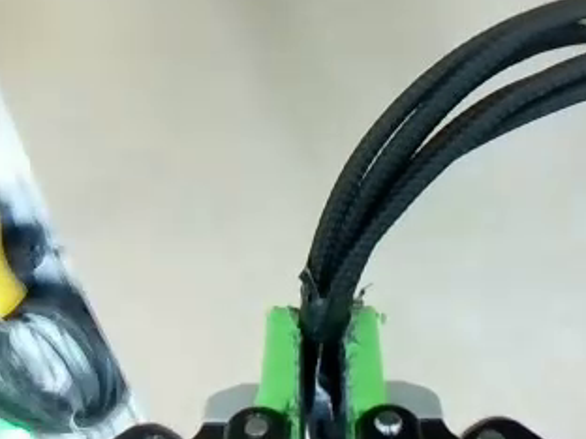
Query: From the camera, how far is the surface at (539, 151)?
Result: 291 mm
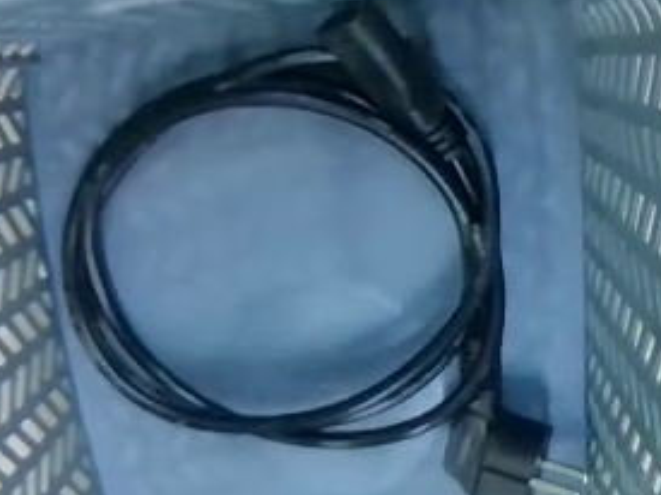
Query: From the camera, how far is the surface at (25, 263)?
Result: 310 mm
